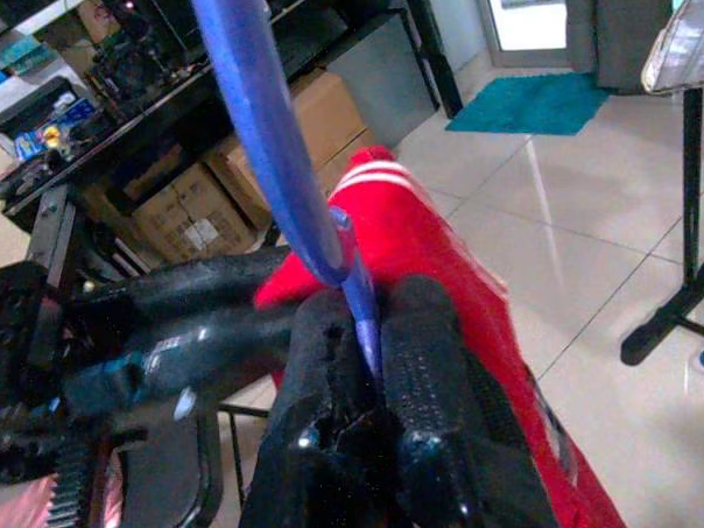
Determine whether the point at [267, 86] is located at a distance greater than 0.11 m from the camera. no
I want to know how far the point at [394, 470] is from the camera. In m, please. 0.062 m
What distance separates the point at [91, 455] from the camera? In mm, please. 131 mm
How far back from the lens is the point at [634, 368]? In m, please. 0.894 m
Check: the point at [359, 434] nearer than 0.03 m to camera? no
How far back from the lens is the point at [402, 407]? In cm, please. 6.2 cm
